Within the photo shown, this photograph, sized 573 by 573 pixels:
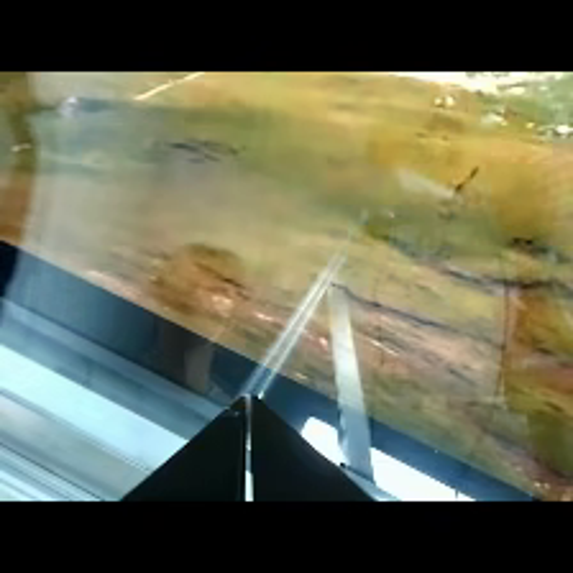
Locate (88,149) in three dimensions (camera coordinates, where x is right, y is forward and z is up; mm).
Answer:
(-90, 328, 95)

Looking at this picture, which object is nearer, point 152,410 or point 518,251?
point 518,251

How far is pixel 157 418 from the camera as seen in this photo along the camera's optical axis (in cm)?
40.3

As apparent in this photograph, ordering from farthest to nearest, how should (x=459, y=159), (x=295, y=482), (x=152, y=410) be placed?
(x=152, y=410)
(x=459, y=159)
(x=295, y=482)

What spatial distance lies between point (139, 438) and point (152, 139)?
0.21 metres

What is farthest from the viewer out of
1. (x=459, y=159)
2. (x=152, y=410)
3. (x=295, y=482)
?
(x=152, y=410)

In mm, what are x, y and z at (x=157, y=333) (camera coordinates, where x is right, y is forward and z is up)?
(-58, 370, -10)

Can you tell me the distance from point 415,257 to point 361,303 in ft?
0.12

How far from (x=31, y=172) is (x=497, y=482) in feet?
1.06

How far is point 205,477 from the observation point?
0.441 ft

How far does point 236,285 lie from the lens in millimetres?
332

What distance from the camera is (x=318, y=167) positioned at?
0.28m

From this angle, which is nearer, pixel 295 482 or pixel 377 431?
pixel 295 482

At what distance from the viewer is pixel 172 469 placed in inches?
5.46

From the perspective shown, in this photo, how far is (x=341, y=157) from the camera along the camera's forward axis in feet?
0.91

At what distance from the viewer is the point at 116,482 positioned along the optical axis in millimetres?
442

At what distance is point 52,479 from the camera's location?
0.46 meters

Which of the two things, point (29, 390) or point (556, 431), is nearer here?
point (556, 431)

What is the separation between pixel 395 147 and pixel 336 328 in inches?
3.97

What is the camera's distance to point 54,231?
0.36 m

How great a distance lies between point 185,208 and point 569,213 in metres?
0.19

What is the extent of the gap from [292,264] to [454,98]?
11.0cm

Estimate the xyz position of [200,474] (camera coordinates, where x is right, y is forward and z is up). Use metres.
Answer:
(-0.011, 0.136, -0.036)
